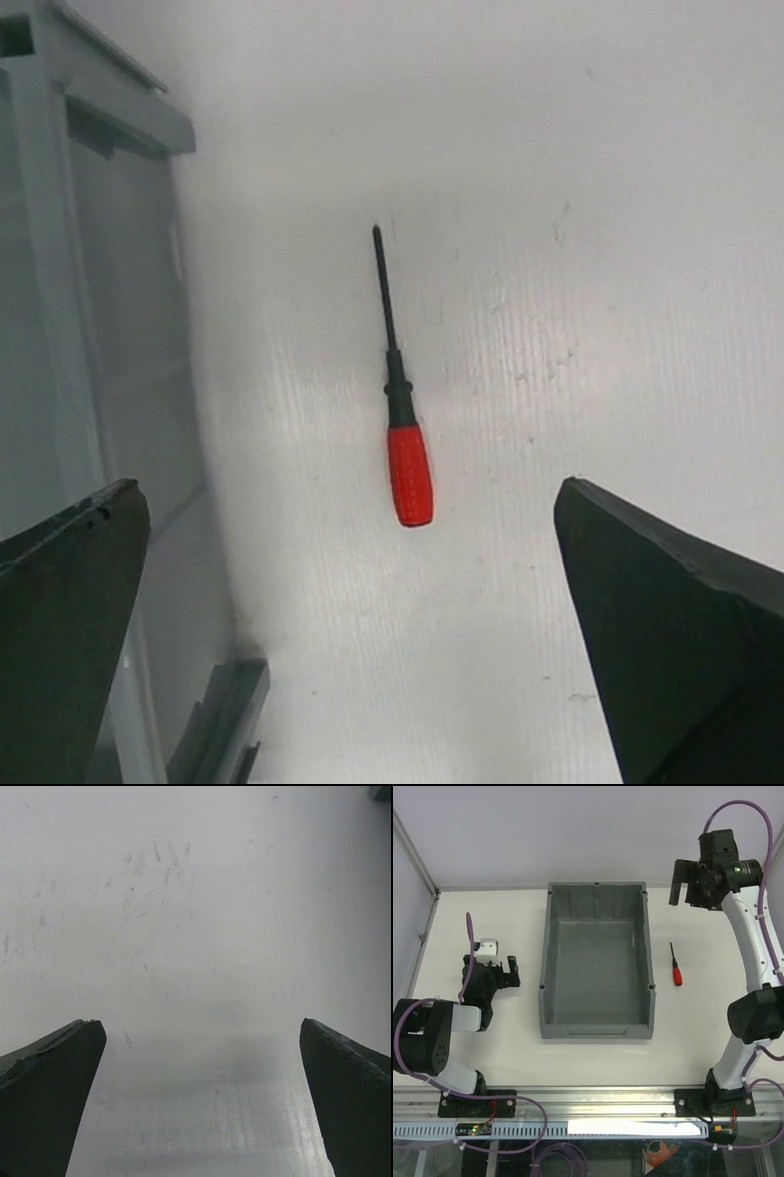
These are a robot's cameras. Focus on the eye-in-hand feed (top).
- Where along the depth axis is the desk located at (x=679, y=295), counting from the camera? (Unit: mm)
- approx. 388 millimeters
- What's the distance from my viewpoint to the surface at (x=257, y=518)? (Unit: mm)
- approx. 410 millimeters
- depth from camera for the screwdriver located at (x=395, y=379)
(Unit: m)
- approx. 0.390 meters
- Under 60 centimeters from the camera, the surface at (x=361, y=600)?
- yes
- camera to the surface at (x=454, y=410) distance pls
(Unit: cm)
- approx. 39.9 centimeters
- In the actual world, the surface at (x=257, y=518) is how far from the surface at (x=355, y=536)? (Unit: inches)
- approx. 2.3 inches
